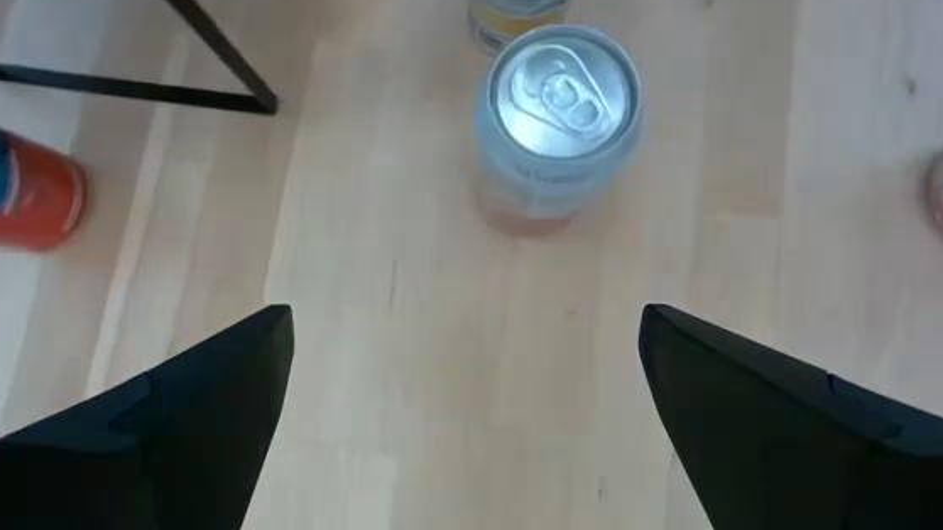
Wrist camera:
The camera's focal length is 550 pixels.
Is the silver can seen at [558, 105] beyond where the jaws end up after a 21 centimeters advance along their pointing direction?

no

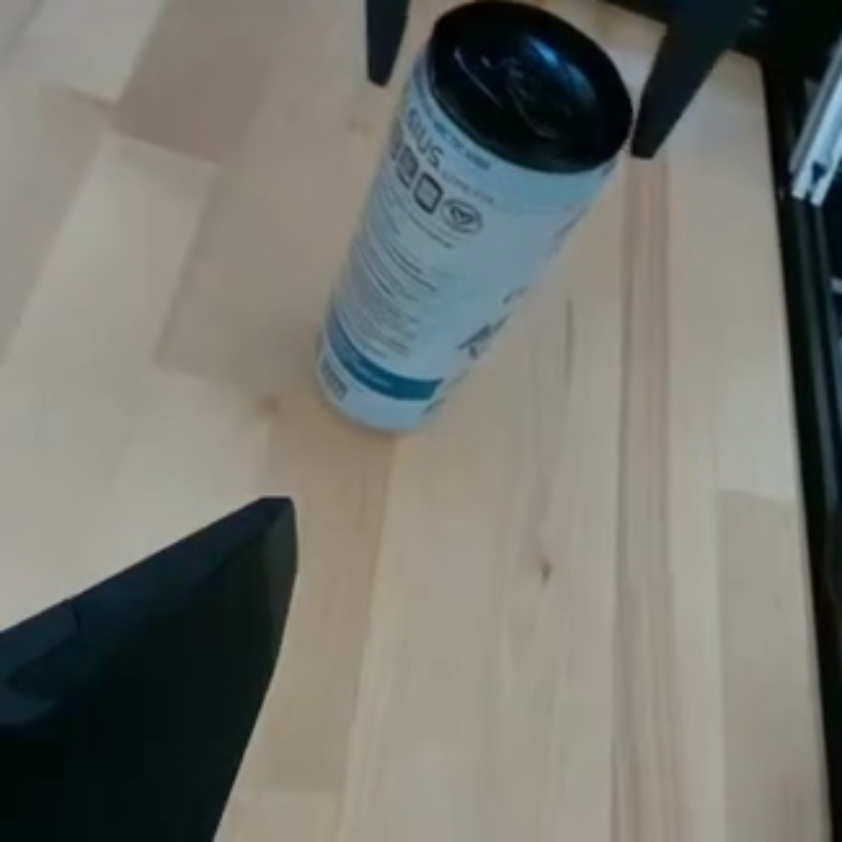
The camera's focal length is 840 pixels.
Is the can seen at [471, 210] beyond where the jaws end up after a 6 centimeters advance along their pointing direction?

yes

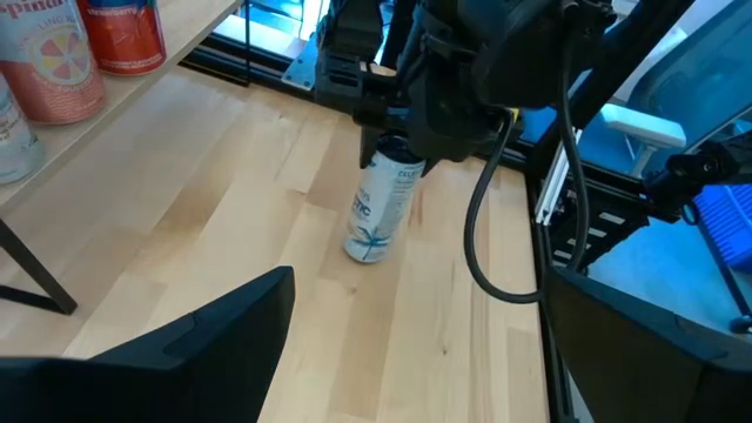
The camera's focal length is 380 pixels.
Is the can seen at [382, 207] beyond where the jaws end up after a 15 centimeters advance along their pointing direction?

yes

